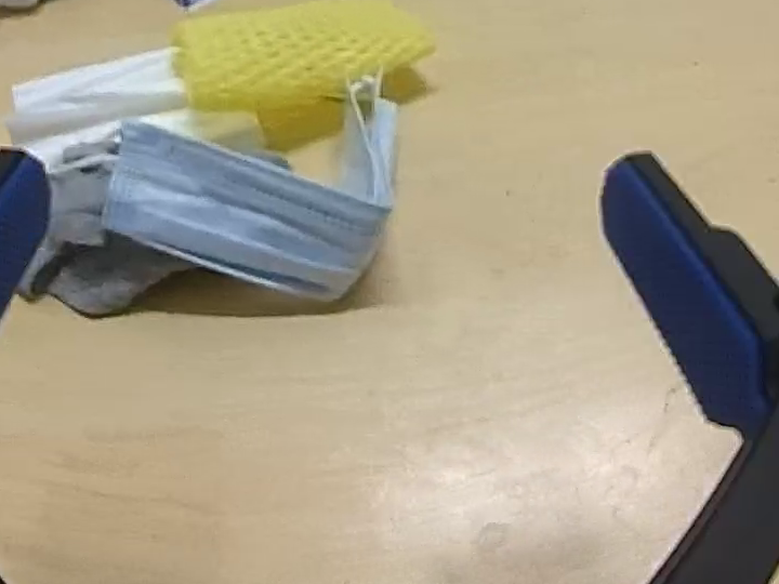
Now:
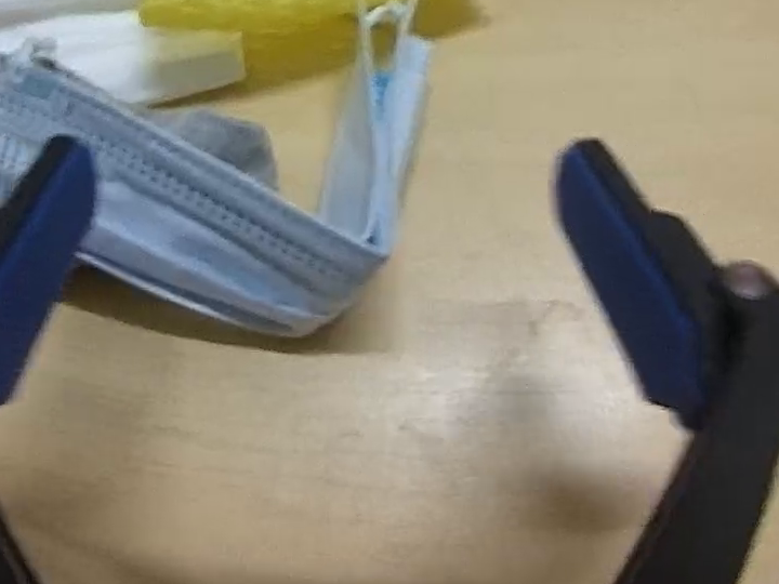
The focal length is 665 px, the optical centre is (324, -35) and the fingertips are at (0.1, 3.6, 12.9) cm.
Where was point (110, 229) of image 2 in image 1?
[205, 230]
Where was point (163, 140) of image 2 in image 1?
[237, 159]
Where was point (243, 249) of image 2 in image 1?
[297, 229]
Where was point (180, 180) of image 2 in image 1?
[251, 186]
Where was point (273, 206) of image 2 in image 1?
[316, 190]
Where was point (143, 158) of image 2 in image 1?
[223, 174]
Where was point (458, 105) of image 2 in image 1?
[422, 146]
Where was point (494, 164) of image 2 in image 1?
[454, 178]
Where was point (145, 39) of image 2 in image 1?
[188, 127]
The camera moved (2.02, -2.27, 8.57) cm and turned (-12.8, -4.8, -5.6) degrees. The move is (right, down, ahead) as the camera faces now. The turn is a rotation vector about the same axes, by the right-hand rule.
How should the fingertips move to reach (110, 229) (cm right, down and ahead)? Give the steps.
In image 1: (205, 230)
Lens distortion: noticeable, but triangulation still works here
Corrected for the turn = (205, 230) rotated by (12.8, 4.8, 5.6) degrees = (251, 58)
Disparity in y = 58 − 229 = -171 px
Pixels from centre = 58 − (-35) = 93 px
Depth = (focal length × move down − pixels from centre × move ahead) / disparity = (665 × (-2.27) − 93 × 8.57) / (-171) = (-1509.55 − 797.01) / (-171) = -2306.56 / (-171) = 13.5 cm
Right of the camera ≈ -4.8 cm
Down from the camera ≈ 5.9 cm
From the fingertips = (right, down, depth) − fingertips = (-4.8, 5.9, 13.5) − (0.1, 3.6, 12.9) = (-4.9, 2.3, 0.6) cm
Between the fingers? no
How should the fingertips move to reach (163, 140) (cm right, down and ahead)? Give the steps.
In image 1: (237, 159)
Lens distortion: small
Corrected for the turn = (237, 159) rotated by (12.8, 4.8, 5.6) degrees = (285, -2)
Disparity in y = -2 − 140 = -142 px
Pixels from centre = -2 − (-35) = 33 px
Depth = (focal length × move down − pixels from centre × move ahead) / disparity = (665 × (-2.27) − 33 × 8.57) / (-142) = (-1509.55 − 282.81) / (-142) = -1792.36 / (-142) = 12.6 cm
Right of the camera ≈ -3.2 cm
Down from the camera ≈ 3.5 cm
From the fingertips = (right, down, depth) − fingertips = (-3.2, 3.5, 12.6) − (0.1, 3.6, 12.9) = (-3.3, -0.1, -0.3) cm
Between the fingers? maybe
